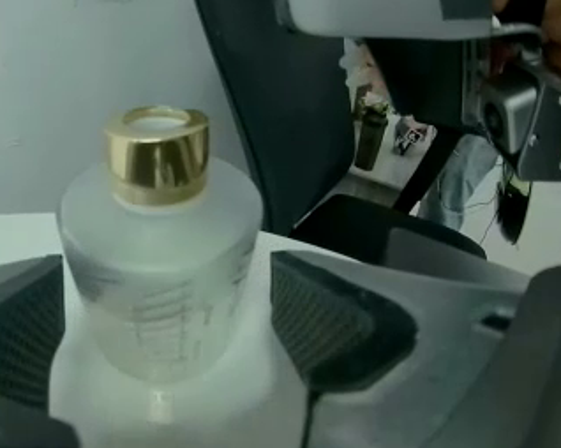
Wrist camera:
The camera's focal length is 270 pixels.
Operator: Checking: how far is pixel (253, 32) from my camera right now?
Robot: Around 0.290 meters.
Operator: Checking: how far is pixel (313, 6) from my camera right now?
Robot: Around 0.080 meters.
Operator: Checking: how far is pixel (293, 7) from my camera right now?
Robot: Around 0.083 meters.
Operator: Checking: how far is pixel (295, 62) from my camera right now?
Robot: Around 0.387 meters.
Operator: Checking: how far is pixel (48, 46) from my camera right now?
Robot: Around 0.163 meters.
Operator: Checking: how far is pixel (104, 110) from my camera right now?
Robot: Around 0.260 meters.
